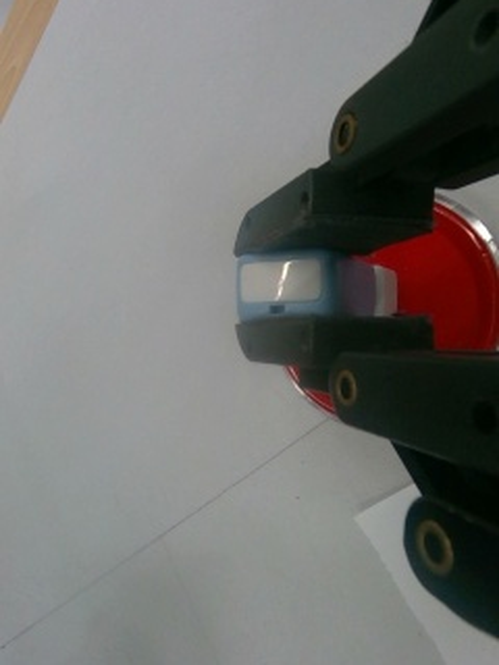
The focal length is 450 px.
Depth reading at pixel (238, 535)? about 19.6 cm
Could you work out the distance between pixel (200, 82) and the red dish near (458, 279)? about 15.1 cm
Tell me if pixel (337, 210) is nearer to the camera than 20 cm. yep
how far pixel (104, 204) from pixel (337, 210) about 20.5 cm
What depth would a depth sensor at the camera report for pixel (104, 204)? about 24.9 cm
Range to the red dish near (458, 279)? about 13.2 cm
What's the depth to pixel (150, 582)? about 22.8 cm
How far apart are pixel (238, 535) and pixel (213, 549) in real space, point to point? about 1.8 cm
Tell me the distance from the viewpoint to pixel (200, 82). about 20.8 cm
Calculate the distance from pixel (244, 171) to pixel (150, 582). about 20.5 cm
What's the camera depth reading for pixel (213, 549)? about 20.4 cm
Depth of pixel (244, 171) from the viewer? about 19.3 cm
